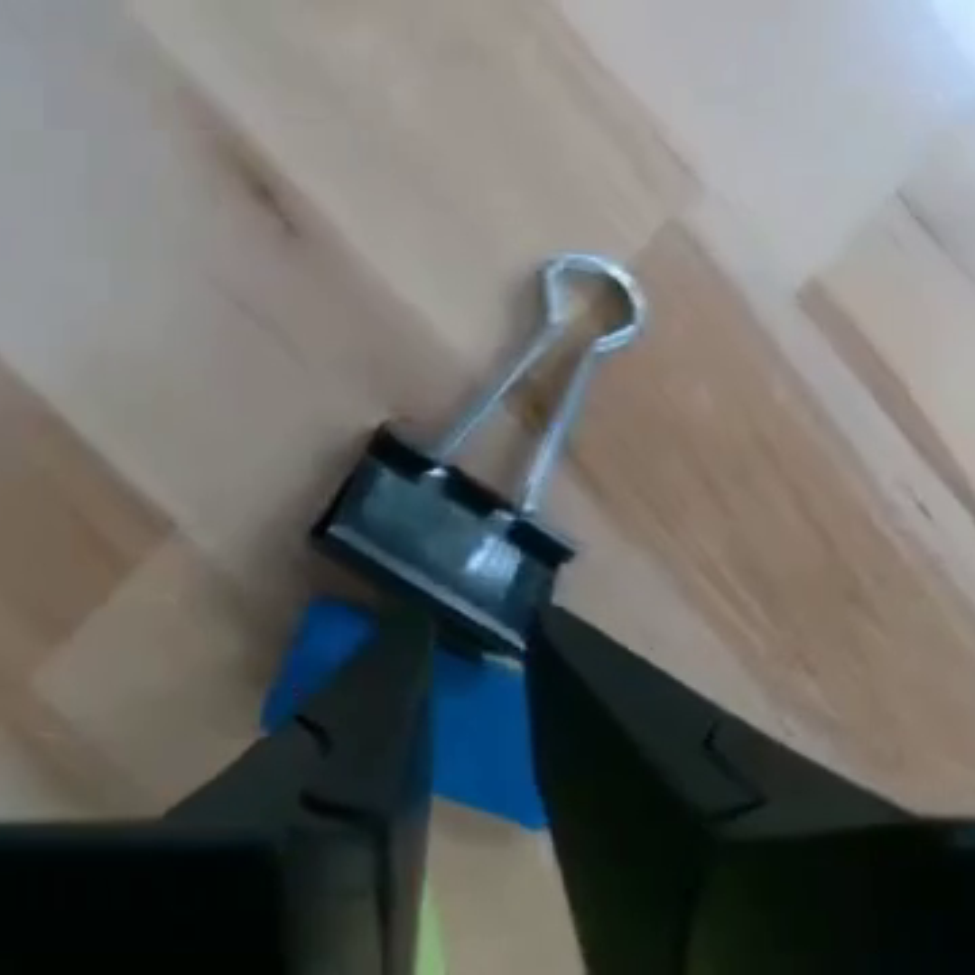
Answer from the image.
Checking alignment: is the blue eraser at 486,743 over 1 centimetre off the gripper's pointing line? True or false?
true
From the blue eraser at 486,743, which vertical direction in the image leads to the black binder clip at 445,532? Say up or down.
up
